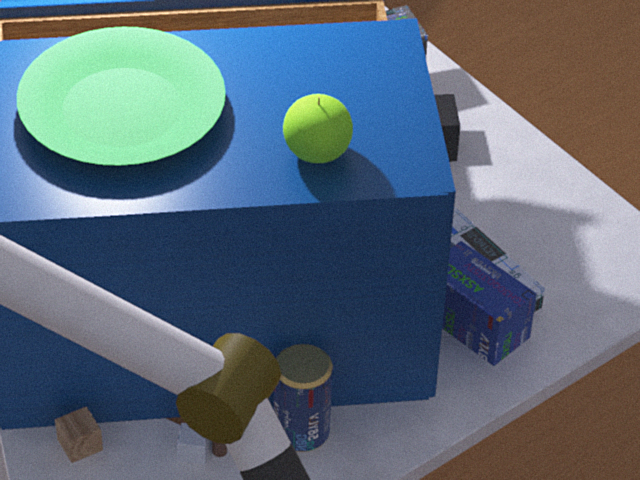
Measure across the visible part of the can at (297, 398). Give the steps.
Physical span: about 6.4 cm
Edge pixels: (274, 398), (330, 398)
Apparent span = 330 - 274 = 56 px
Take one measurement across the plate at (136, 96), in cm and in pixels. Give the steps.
Physical span: about 22.7 cm
Edge pixels: (17, 96), (224, 96)
Apparent span = 224 - 17 = 207 px
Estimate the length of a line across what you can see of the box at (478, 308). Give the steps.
Physical span: about 10.4 cm
Edge pixels: (457, 339), (504, 271)
Apparent span = sqrt((504 - 457)^2 + (339 - 271)^2) = 83 px
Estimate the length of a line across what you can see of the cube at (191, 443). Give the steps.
Physical span: about 3.7 cm
Edge pixels: (177, 441), (208, 447)
Apparent span = sqrt((208 - 177)^2 + (447 - 441)^2) = 32 px
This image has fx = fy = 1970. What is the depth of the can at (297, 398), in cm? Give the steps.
Depth = focal length * physical span / apparent span = 1970 * 6.4 / 56 = 225.1 cm
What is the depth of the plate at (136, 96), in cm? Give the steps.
Depth = focal length * physical span / apparent span = 1970 * 22.7 / 207 = 216.0 cm
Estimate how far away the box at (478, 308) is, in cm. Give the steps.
Depth = focal length * physical span / apparent span = 1970 * 10.4 / 83 = 246.8 cm
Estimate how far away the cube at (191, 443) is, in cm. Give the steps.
Depth = focal length * physical span / apparent span = 1970 * 3.7 / 32 = 227.8 cm
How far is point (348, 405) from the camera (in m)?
2.334
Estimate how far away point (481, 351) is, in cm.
238.3
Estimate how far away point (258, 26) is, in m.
2.386
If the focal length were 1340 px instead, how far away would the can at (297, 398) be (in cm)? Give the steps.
Depth = focal length * physical span / apparent span = 1340 * 6.4 / 56 = 153.1 cm
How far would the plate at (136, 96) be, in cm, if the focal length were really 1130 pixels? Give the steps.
Depth = focal length * physical span / apparent span = 1130 * 22.7 / 207 = 123.9 cm
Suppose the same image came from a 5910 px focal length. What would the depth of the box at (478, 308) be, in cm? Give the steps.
Depth = focal length * physical span / apparent span = 5910 * 10.4 / 83 = 740.5 cm
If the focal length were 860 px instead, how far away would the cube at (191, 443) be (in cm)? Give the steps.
Depth = focal length * physical span / apparent span = 860 * 3.7 / 32 = 99.4 cm
